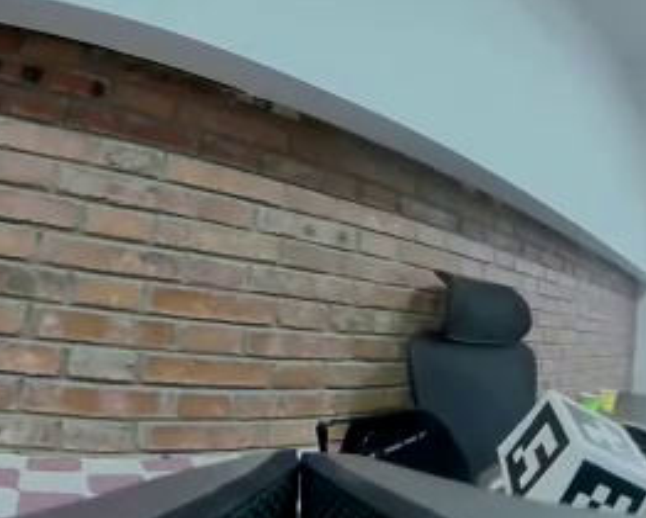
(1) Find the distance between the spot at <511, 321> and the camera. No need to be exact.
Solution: 910 mm
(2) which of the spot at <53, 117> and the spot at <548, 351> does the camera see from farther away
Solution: the spot at <548, 351>
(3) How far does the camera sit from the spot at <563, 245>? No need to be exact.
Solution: 1493 mm
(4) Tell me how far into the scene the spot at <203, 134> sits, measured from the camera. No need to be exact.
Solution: 670 mm
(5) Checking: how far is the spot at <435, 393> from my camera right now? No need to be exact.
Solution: 737 mm
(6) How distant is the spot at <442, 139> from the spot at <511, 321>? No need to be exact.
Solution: 493 mm
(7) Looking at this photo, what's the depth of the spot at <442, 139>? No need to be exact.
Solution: 846 mm
